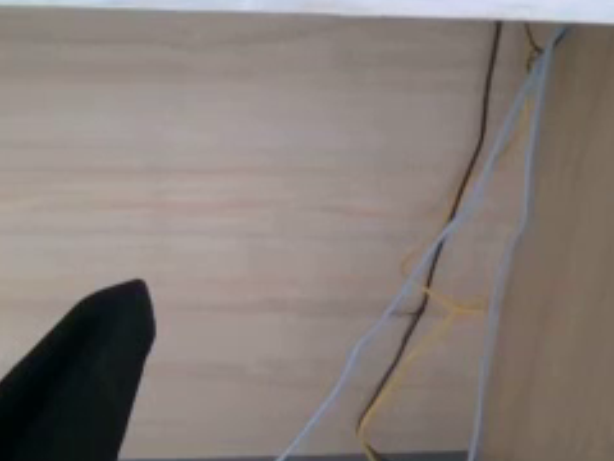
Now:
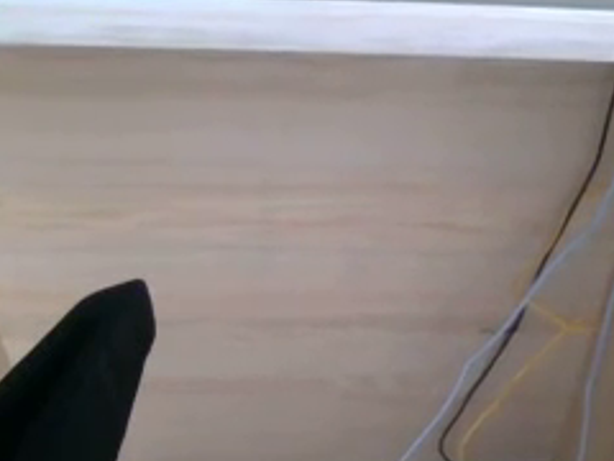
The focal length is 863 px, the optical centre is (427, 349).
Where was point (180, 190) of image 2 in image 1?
[66, 170]
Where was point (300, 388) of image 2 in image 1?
[211, 370]
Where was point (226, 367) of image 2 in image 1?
hidden
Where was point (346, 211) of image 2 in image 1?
[236, 191]
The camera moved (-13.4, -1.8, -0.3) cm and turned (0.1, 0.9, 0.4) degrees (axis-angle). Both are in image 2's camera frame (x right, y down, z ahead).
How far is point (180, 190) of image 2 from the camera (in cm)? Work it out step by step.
Match in image 1: (66, 170)
Lens distortion: small
Without the rotation = (66, 170) rotated by (-0.1, -0.9, -0.4) degrees = (49, 173)
Shift in x = 49 − 180 = -131 px
Pixels from centre = 49 − 427 = -378 px
Depth = (focal length × move right − pixels from centre × move ahead) ÷ shift = (863 × (-13.4) − (-378) × (-0.3)) ÷ (-131) = (-11564.2 − 113.4) ÷ (-131) = -11677.6 ÷ (-131) = 89.1 cm
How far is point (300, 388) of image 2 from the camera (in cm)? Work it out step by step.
Match in image 1: (211, 370)
Lens distortion: small
Without the rotation = (211, 370) rotated by (-0.1, -0.9, -0.4) degrees = (197, 373)
Shift in x = 197 − 300 = -103 px
Pixels from centre = 197 − 427 = -230 px
Depth = (focal length × move right − pixels from centre × move ahead) ÷ shift = (863 × (-13.4) − (-230) × (-0.3)) ÷ (-103) = (-11564.2 − 69) ÷ (-103) = -11633.2 ÷ (-103) = 112.9 cm
